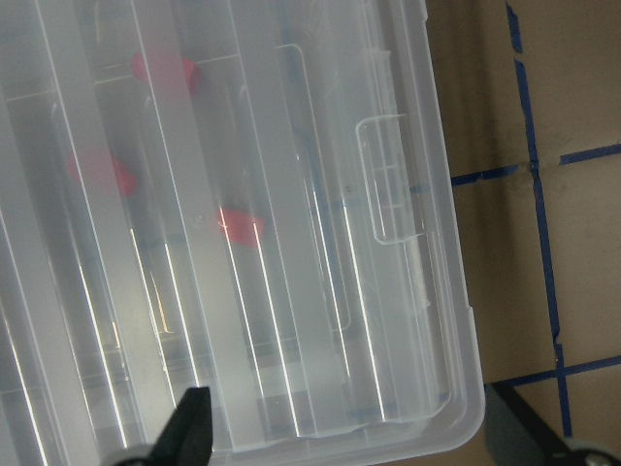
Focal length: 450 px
closer to camera (the spot at pixel (x=189, y=385) vs the spot at pixel (x=494, y=414)): the spot at pixel (x=494, y=414)
depth at the spot at pixel (x=505, y=122): 0.48m
depth offset the spot at pixel (x=523, y=365) relative to the spot at pixel (x=467, y=431): 0.19m
which farther the spot at pixel (x=463, y=47) vs the spot at pixel (x=504, y=425): the spot at pixel (x=463, y=47)
the spot at pixel (x=494, y=414) to the spot at pixel (x=523, y=365) dist: 0.43m
